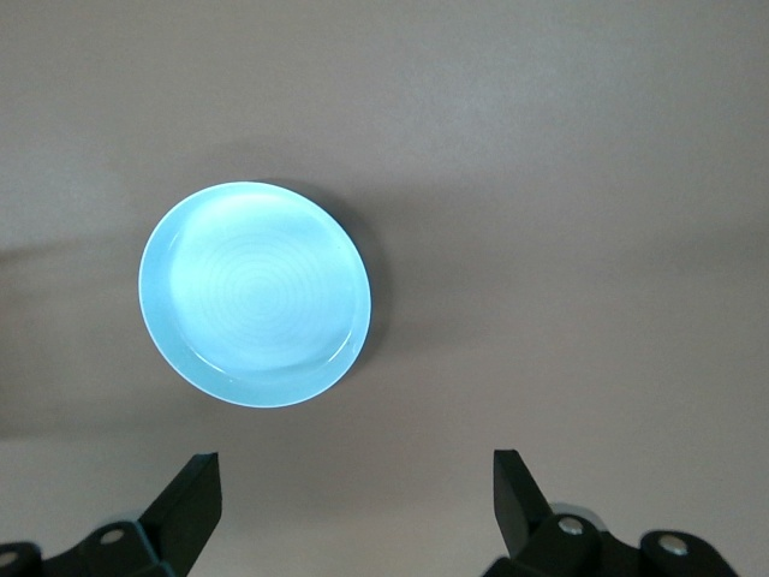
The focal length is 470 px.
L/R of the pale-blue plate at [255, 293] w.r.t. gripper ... left
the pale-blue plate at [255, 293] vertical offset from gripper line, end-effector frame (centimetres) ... up: 3.1
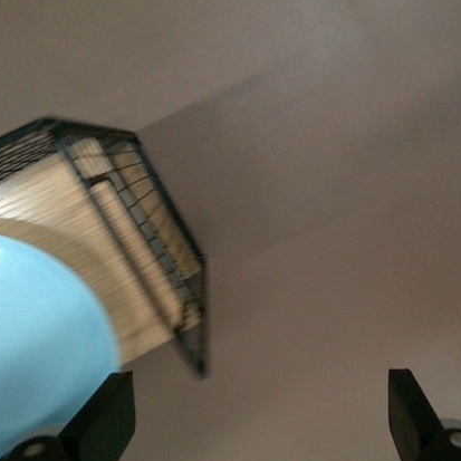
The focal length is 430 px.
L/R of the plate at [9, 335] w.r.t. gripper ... left
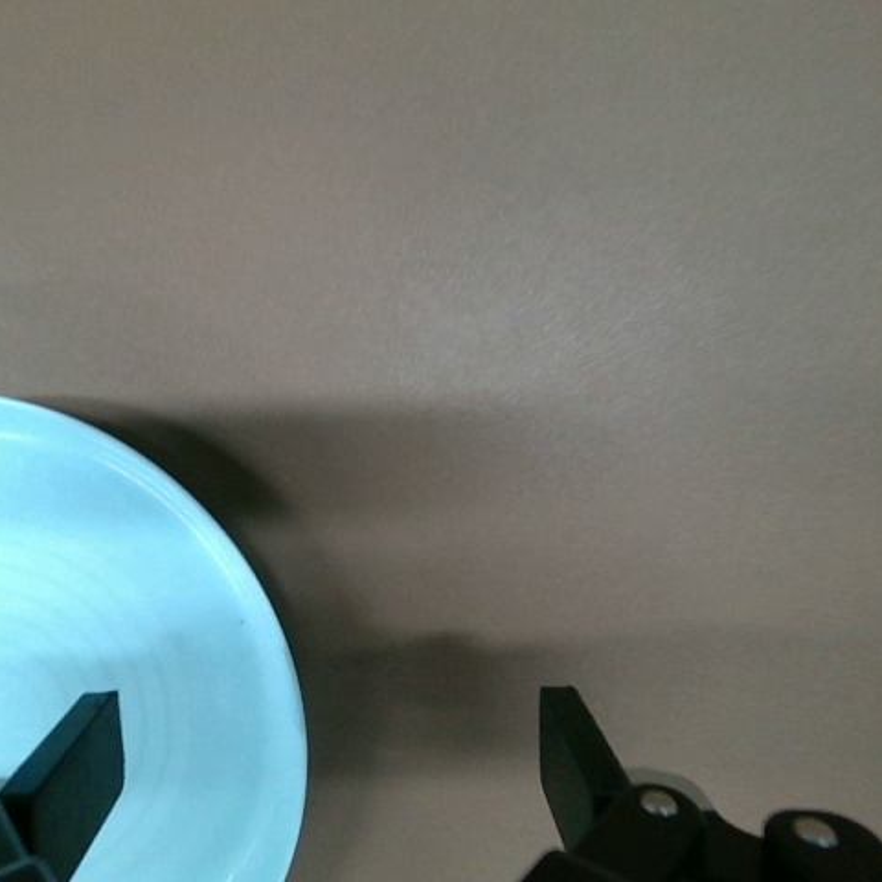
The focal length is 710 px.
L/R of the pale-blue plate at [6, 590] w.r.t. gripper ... left
